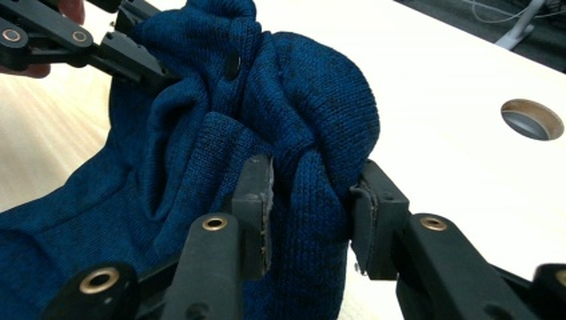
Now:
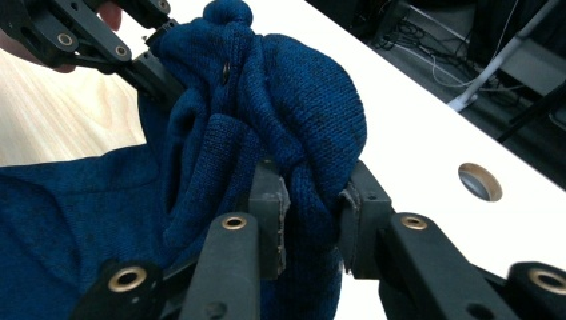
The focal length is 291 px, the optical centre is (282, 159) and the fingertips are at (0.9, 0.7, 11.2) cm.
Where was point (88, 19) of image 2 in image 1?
[32, 8]
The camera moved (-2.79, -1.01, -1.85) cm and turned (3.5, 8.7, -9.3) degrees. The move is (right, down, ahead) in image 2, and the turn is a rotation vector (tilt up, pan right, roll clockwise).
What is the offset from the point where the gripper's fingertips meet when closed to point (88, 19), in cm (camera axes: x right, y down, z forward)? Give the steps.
In image 1: (32, 8)
Lens distortion: small
With the camera's turn undone = (32, 8) rotated by (-3.5, -8.7, 9.3) degrees = (-13, -37)
Disparity in x = -13 - 88 = -101 px
Pixels from centre = -13 - 282 = -295 px
Depth = (focal length · move right - pixels from centre · move ahead) / disparity = (291 · (-2.79) - (-295) · (-1.85)) / (-101) = (-811.89 - 545.75) / (-101) = -1357.64 / (-101) = 13.4 cm
Right of the camera = (x - centre x) · depth / focal length = (88 - 282) · 13.4 / 291 = -8.9 cm
Down from the camera = (y - centre y) · depth / focal length = (19 - 159) · 13.4 / 291 = -6.4 cm
Offset = (right, down, depth) - fingertips = (-8.9, -6.4, 13.4) - (0.9, 0.7, 11.2) = (-9.8, -7.1, 2.2) cm
Would the fingertips close on that exact spot? no
